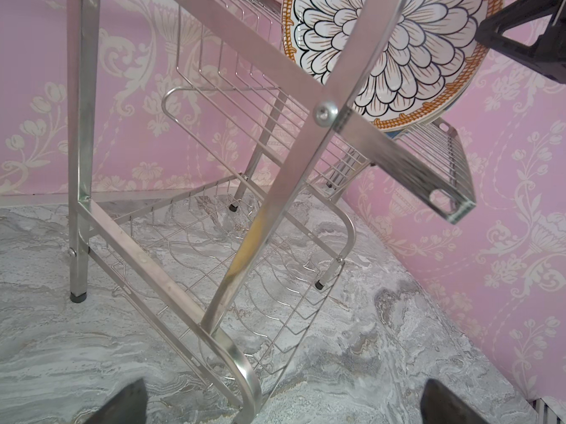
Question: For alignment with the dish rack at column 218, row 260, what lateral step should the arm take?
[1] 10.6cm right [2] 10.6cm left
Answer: [2]

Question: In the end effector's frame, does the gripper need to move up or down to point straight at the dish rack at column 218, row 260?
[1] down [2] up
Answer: [1]

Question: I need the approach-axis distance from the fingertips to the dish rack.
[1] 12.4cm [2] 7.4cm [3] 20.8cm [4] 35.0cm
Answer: [4]

